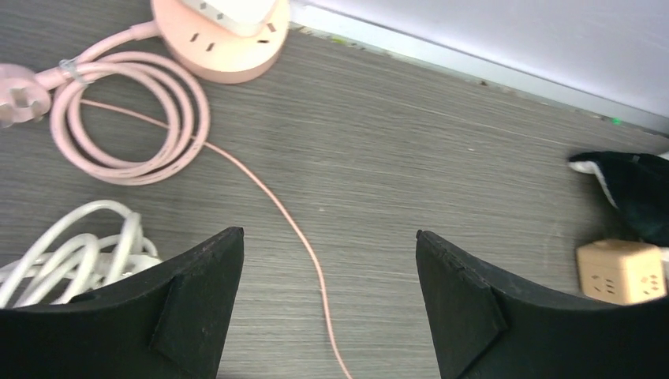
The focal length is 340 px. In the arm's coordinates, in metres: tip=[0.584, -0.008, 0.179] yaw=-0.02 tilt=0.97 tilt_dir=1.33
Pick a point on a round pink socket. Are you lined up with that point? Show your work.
Round pink socket: pixel (229, 39)
Where the gripper would land if it went straight down: (277, 223)
Offset right in the picture: about -0.044 m
Offset up in the picture: about 0.139 m
Picture right, in the arm's axes = (cos(yaw), sin(yaw)) = (cos(-0.02), sin(-0.02)) = (1.000, -0.020)
Picture up, in the arm's axes = (-sin(yaw), cos(yaw)) = (0.020, 1.000)
Move = offset right * picture right + offset up * picture up = -0.044 * (1.000, -0.020) + 0.139 * (0.020, 1.000) = (-0.041, 0.140) m
New position = tip + move = (0.584, -0.008) + (-0.041, 0.140) = (0.543, 0.132) m
Distance to move = sqrt((-0.041)^2 + 0.140^2) = 0.146 m
Lined up (within 0.02 m)? 0.146 >= 0.02, so no
